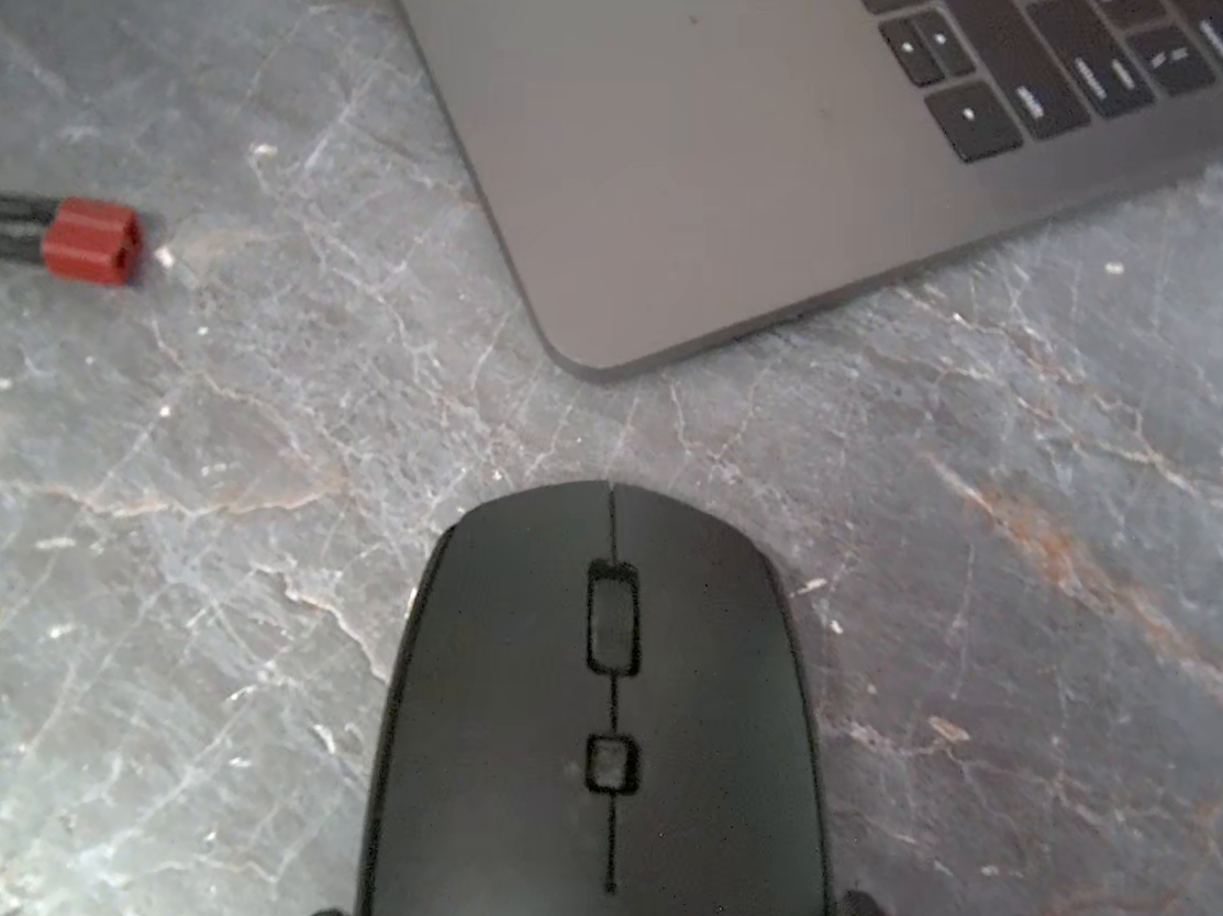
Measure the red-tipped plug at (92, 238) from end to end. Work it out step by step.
True size: about 1.3 cm
Edges: (86, 280), (98, 201)
Size in the image = sqrt((98 - 86)^2 + (280 - 201)^2) = 80 px
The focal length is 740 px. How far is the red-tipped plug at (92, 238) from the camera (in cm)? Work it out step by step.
Distance from the camera = focal length * true size / size in the image = 740 * 1.3 / 80 = 12.0 cm
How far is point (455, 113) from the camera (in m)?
0.144
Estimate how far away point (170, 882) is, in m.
0.104
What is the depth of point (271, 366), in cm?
12.9
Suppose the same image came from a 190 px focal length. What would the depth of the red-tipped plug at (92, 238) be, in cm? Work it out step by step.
Distance from the camera = focal length * true size / size in the image = 190 * 1.3 / 80 = 3.1 cm
